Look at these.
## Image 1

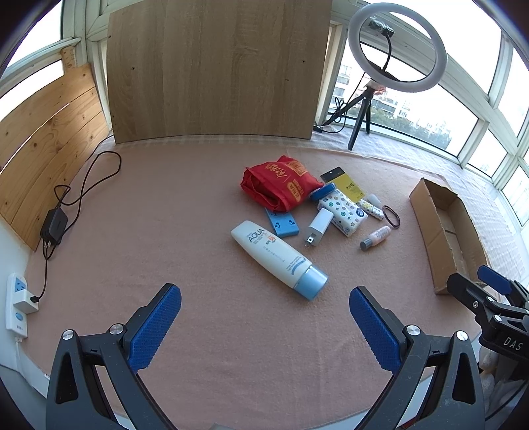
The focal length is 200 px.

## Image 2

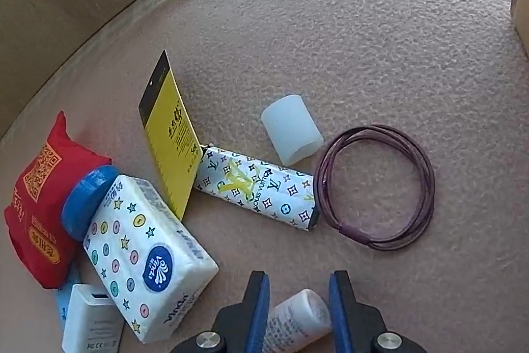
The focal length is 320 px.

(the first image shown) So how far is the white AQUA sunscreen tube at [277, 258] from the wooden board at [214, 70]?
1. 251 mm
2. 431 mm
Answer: 2
